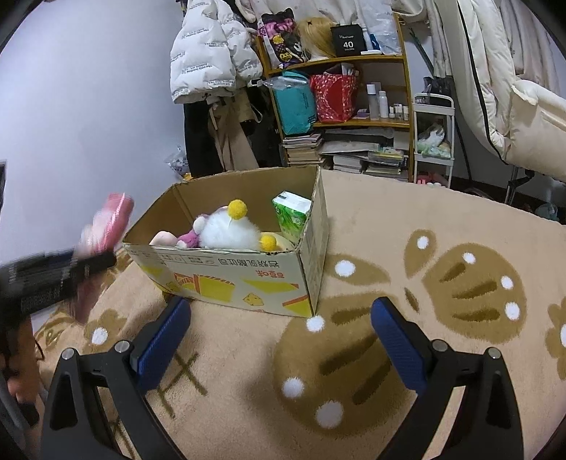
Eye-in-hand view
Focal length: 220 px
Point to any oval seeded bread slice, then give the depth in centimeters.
I don't see the oval seeded bread slice anywhere in the frame.
